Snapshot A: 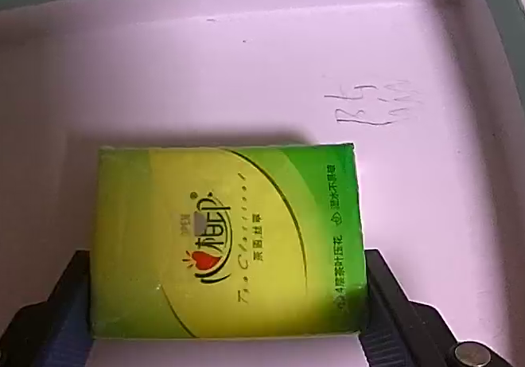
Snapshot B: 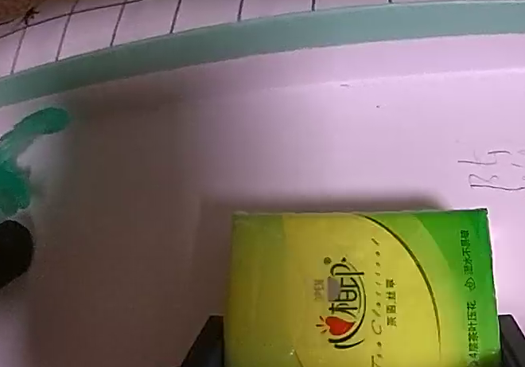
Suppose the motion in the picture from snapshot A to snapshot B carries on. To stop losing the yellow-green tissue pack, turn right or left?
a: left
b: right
b
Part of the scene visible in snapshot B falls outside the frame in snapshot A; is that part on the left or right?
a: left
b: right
a
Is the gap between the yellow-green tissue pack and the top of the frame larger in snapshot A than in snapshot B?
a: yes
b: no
b
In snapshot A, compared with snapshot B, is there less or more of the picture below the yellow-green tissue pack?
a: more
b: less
a
